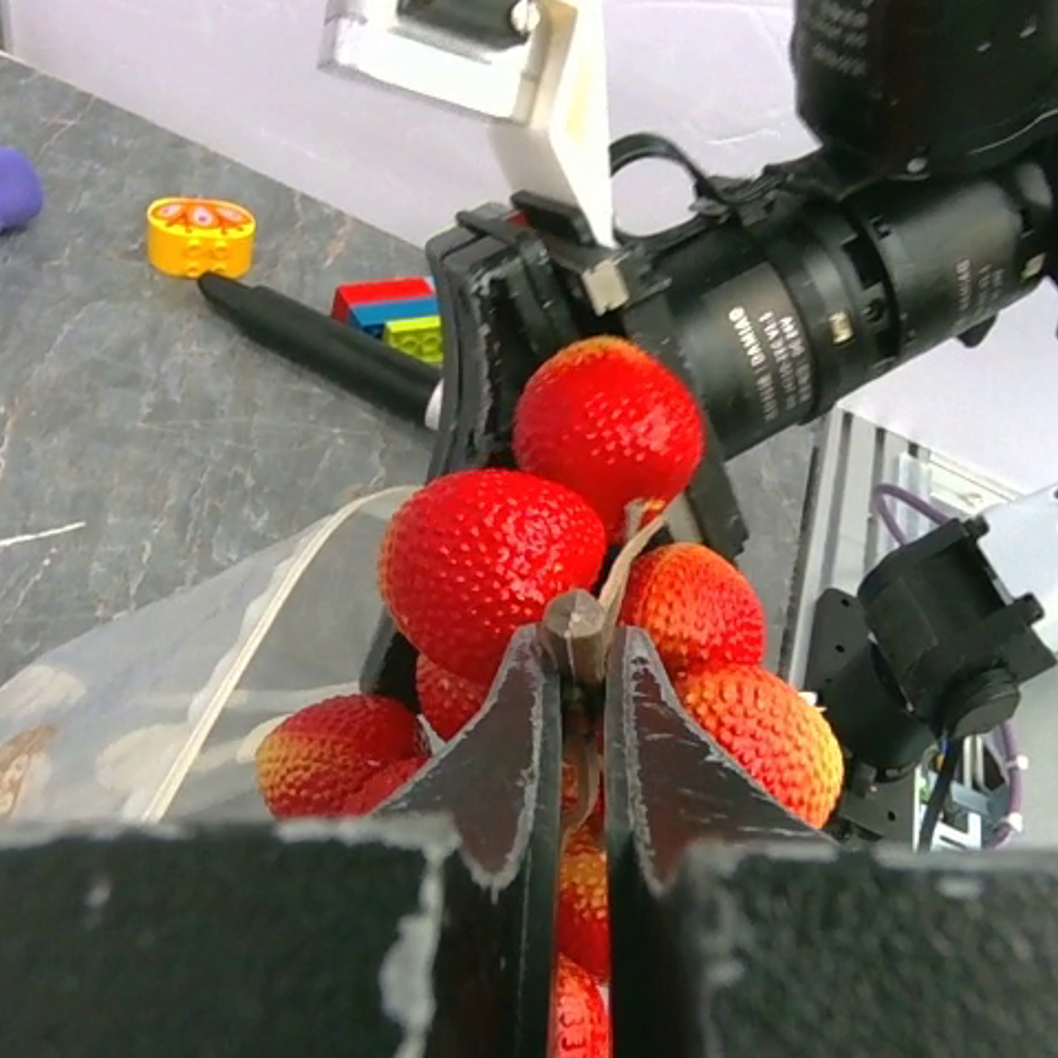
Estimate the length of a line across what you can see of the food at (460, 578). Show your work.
Real size ≈ 3.7 cm
Endpoints: (402, 634), (559, 485)
Size in pixels = sqrt((559 - 402)^2 + (634 - 485)^2) = 216 px
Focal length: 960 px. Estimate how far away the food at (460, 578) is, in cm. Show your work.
Distance = focal length * real size / size in pixels = 960 * 3.7 / 216 = 16.4 cm
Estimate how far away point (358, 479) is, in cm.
54.5
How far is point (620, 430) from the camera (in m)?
0.174
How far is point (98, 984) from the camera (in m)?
0.031
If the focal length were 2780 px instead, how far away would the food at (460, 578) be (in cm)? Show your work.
Distance = focal length * real size / size in pixels = 2780 * 3.7 / 216 = 47.6 cm
